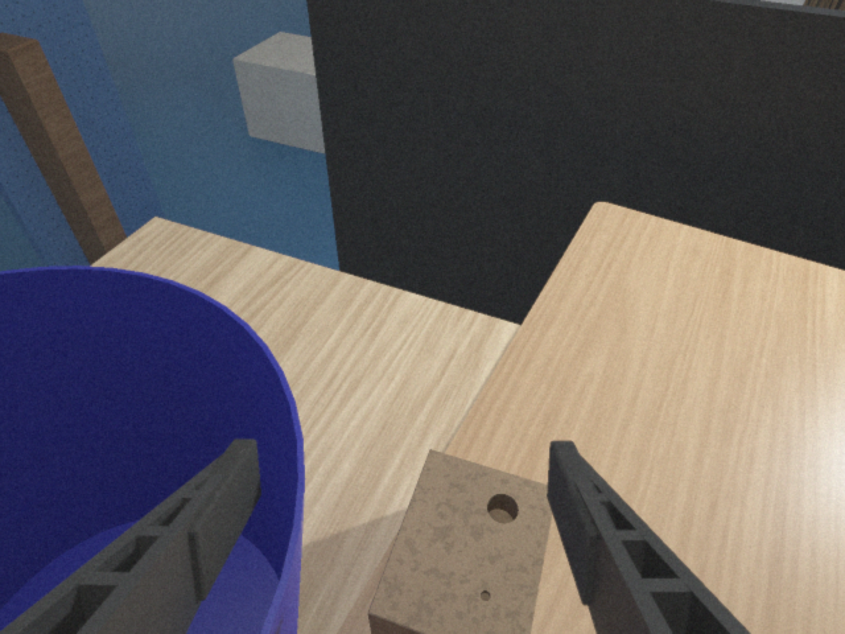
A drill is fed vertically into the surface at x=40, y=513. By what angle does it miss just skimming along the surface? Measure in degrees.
9
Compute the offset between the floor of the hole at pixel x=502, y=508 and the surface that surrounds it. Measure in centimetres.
1.6
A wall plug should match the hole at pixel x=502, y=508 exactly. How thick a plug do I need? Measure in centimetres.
1.5
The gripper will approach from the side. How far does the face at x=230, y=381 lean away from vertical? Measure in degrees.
9
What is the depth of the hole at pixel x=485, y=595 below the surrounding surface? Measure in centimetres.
0.3
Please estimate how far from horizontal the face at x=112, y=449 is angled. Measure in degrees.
81
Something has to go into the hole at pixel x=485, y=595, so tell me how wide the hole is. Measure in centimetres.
0.4
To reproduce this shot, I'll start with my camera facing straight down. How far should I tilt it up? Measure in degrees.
45
